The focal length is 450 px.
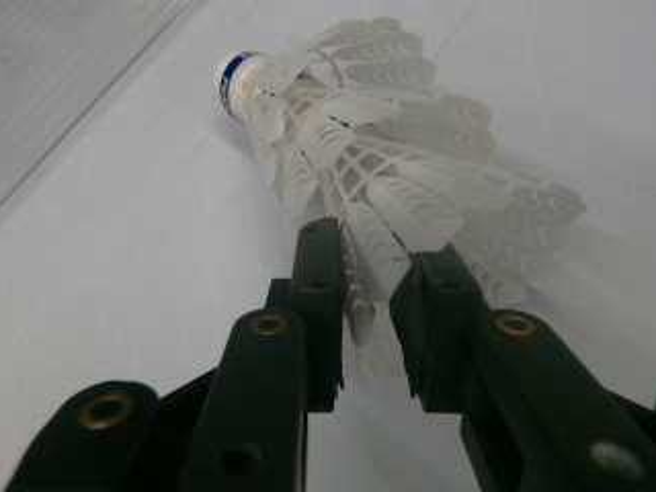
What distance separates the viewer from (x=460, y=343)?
0.248 ft

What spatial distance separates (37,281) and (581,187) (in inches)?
7.85

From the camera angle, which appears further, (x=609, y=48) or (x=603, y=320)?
(x=609, y=48)

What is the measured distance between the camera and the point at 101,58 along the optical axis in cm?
21.6

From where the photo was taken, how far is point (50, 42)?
0.231 meters

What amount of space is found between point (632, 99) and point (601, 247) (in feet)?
0.173

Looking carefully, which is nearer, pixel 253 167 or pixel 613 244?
pixel 613 244

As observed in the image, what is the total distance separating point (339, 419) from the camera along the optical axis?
12.9cm

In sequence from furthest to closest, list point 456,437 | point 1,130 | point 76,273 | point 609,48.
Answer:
point 1,130, point 76,273, point 609,48, point 456,437

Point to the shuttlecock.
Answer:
[380, 175]

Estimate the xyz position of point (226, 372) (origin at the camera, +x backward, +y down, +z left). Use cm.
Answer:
(-6.2, 1.7, 1.4)

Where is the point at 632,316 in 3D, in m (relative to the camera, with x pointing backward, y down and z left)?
(-0.119, 0.019, -0.083)

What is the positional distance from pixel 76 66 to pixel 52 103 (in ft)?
0.073

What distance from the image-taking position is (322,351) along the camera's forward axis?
0.253ft

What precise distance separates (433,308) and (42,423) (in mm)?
149

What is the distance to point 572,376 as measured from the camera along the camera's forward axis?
0.196 ft

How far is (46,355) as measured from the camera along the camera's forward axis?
163 mm

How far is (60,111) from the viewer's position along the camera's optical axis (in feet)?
0.688
